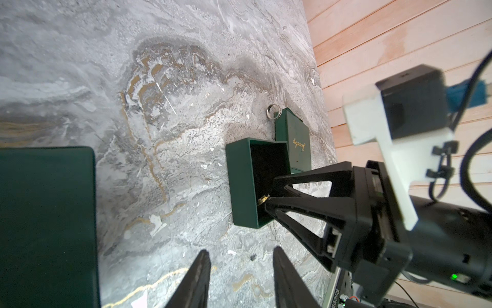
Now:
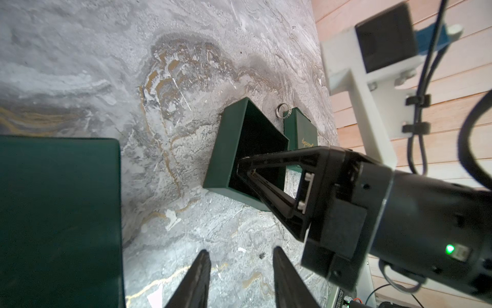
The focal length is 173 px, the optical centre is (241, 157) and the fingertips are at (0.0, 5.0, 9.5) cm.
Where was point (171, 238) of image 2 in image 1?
[156, 243]
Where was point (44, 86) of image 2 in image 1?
[18, 95]
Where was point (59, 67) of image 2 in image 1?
[34, 75]
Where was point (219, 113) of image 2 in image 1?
[206, 115]
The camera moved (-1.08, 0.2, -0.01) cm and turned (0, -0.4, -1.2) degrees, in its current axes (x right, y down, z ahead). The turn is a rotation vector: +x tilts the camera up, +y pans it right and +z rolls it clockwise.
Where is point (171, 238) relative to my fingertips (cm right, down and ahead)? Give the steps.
Match in image 1: (156, 243)
Lens distortion: small
With the camera's turn undone = (156, 243) rotated by (0, 0.4, 1.2) degrees = (156, 241)
Shift in x = 156 - 171 = -15 px
Pixels from centre = 156 - 241 = -85 px
Depth = (focal length * move right - pixels from centre * move ahead) / shift = (173 * (-1.08) - (-85) * (-0.01)) / (-15) = (-186.84 - 0.85) / (-15) = -187.69 / (-15) = 12.5 cm
Right of the camera ~ -5.0 cm
Down from the camera ~ 5.5 cm
From the fingertips = (right, down, depth) - fingertips = (-5.0, 5.5, 12.5) - (0.0, 5.0, 9.5) = (-5.0, 0.5, 3.0) cm
Would the fingertips close on that exact spot? no
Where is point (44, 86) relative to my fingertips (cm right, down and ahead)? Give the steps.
Match in image 1: (18, 95)
Lens distortion: small
With the camera's turn undone = (18, 95) rotated by (0, 0.4, 1.2) degrees = (23, 91)
Shift in x = 23 - 44 = -21 px
Pixels from centre = 23 - 241 = -218 px
Depth = (focal length * move right - pixels from centre * move ahead) / shift = (173 * (-1.08) - (-218) * (-0.01)) / (-21) = (-186.84 - 2.18) / (-21) = -189.02 / (-21) = 9.0 cm
Right of the camera ~ -10.3 cm
Down from the camera ~ -3.5 cm
From the fingertips = (right, down, depth) - fingertips = (-10.3, -3.5, 9.0) - (0.0, 5.0, 9.5) = (-10.3, -8.5, -0.5) cm
Would the fingertips close on that exact spot? no
